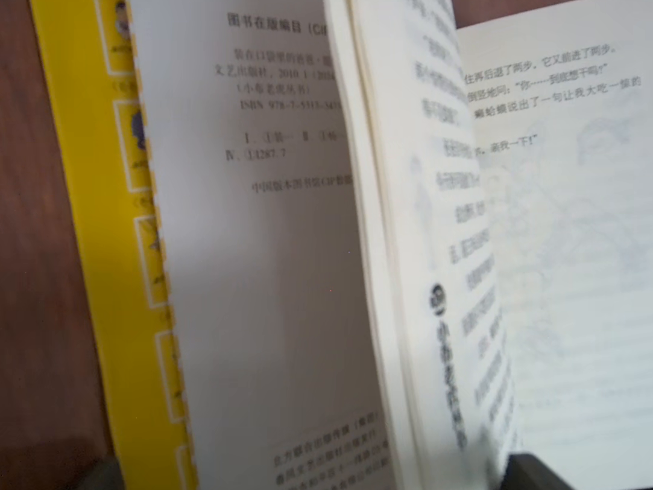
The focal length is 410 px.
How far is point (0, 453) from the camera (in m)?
0.085
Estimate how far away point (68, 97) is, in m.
0.098
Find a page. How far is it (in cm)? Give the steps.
Position in the image: (576, 71)
Opposite edges: (567, 4), (640, 487)
Size in pixels = √((640 - 567)² + (487 - 4)²) = 488 px
True size ≈ 18.8 cm
Depth = focal length × true size / size in pixels = 410 × 18.8 / 488 = 15.8 cm
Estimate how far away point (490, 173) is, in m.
0.169
